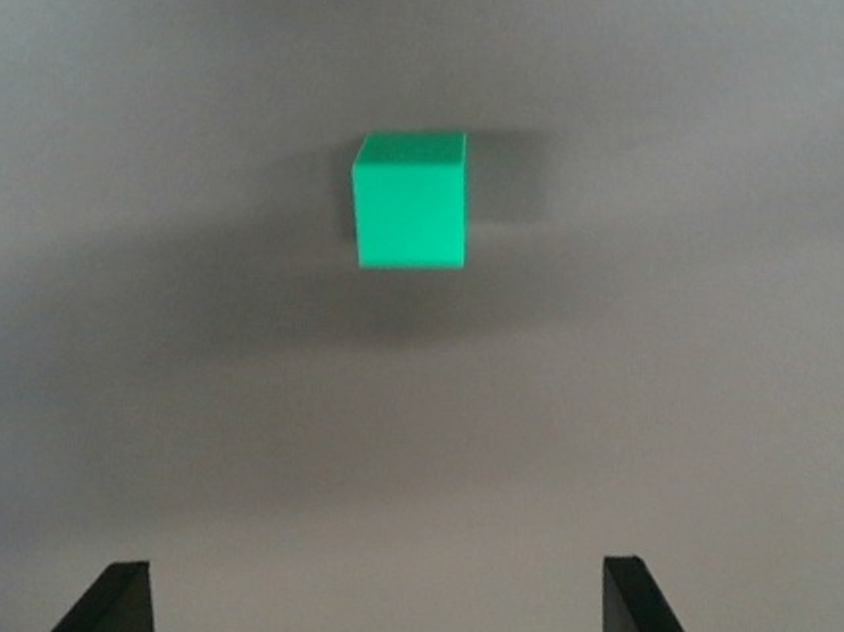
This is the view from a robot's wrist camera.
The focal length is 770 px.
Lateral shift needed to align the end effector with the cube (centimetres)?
0.7 cm right
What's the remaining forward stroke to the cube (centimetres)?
About 9.7 cm
